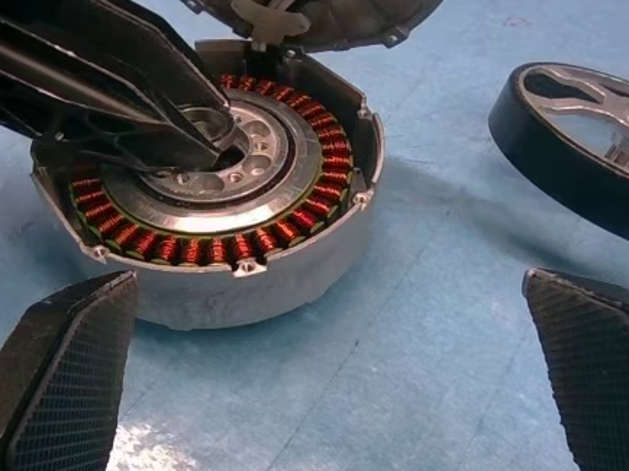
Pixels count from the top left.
Q: Now find how far the motor housing near (210, 209) is from the spot at pixel (477, 334). (in centimeters) Round it. Digits only.
A: 8
Q: Depth to the motor housing near (210, 209), please. (in centimeters) Round it. Digits only.
A: 15
Q: Tell me if the spot at pixel (222, 257) is farther away than the spot at pixel (368, 252).
A: no
Q: How far away from the viewer does the spot at pixel (48, 325) sit in centimeters? Round it. Digits only.
A: 7
Q: Distance of the spot at pixel (613, 39) from the lens in centimeters? Round it. Digits only.
A: 26
